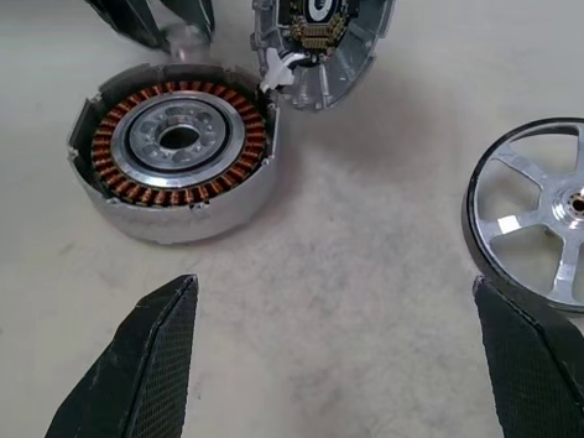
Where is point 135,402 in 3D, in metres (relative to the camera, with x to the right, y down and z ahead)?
(-0.022, 0.025, 0.067)

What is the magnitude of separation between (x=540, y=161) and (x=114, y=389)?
20.5cm

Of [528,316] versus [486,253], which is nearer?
[528,316]

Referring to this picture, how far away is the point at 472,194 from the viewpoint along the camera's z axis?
7.75 inches

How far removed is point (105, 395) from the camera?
2.68 inches

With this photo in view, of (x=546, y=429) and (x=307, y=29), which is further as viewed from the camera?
(x=307, y=29)

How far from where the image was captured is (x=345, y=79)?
7.01 inches

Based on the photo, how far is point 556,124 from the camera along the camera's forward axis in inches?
8.26

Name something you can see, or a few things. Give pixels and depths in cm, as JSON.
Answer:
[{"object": "small white clip", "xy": [275, 69], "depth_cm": 20.7}]

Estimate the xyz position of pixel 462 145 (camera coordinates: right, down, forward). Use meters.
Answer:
(0.080, -0.035, 0.230)

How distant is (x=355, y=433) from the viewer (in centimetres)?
15.7

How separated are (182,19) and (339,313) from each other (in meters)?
0.147

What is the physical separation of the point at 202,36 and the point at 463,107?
13.1 cm

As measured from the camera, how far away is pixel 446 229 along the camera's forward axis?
0.665 feet

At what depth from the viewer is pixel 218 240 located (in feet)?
0.654

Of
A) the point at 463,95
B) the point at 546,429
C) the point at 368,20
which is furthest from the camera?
the point at 463,95

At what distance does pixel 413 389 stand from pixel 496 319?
0.268 feet

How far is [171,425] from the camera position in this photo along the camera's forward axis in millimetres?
81
